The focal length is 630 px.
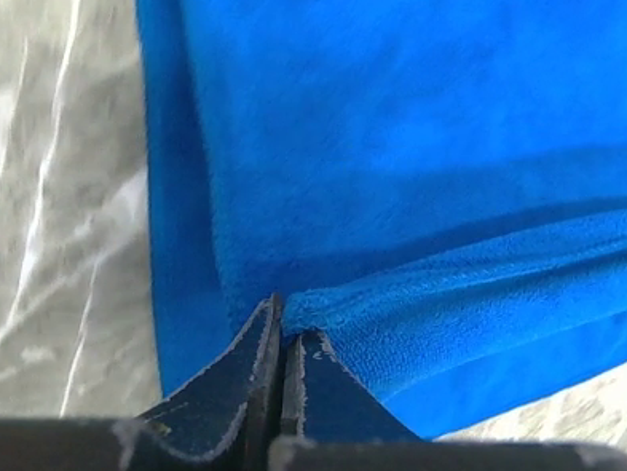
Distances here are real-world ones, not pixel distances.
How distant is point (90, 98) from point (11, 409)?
96mm

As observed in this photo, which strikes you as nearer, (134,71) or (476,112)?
(134,71)

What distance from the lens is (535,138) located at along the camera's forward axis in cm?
27.8

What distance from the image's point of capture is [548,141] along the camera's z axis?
0.928 feet

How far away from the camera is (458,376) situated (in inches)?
11.18

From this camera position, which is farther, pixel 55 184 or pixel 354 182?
pixel 354 182

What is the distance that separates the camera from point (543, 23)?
267 millimetres

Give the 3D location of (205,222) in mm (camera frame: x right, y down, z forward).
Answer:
(-35, -4, 204)

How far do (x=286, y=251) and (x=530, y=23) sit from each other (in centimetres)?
14.6

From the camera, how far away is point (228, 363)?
10.3 centimetres

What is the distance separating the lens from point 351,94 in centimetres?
22.4

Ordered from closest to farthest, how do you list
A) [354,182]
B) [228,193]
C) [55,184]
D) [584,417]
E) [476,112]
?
[55,184] < [228,193] < [354,182] < [476,112] < [584,417]

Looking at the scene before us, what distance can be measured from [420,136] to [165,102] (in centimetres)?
10.2

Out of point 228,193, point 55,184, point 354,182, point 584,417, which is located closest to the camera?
point 55,184

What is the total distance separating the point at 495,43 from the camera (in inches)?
10.07

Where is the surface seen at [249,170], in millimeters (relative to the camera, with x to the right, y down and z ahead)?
(-21, -22, 208)

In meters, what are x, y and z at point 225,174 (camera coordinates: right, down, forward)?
(-0.029, -0.020, 0.204)

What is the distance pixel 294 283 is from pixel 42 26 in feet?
0.368

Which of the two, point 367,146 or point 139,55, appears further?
point 367,146

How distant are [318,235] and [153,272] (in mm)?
59

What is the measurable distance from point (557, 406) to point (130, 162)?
0.267 metres

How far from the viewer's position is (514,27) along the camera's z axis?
260mm

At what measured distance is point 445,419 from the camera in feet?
0.939
